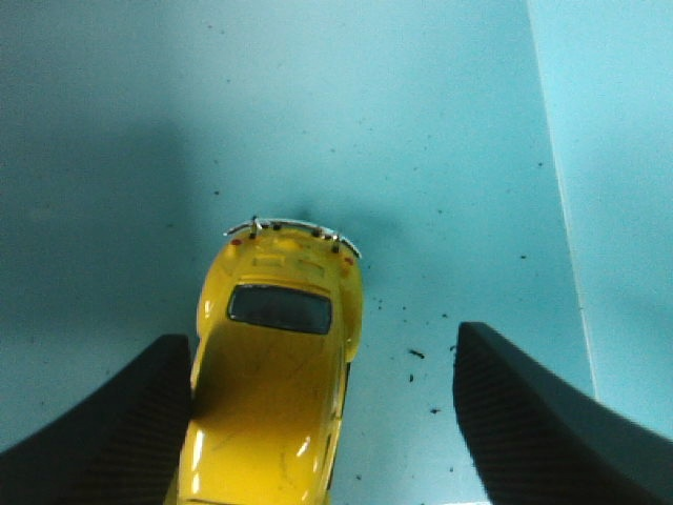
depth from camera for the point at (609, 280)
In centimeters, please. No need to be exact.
16 centimeters

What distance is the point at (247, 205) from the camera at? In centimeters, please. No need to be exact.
17 centimeters

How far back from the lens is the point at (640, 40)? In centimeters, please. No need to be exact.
13 centimeters

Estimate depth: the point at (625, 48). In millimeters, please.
135 millimeters

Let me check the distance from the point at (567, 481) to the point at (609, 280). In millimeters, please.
103 millimeters

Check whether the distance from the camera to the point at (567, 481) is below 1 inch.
no

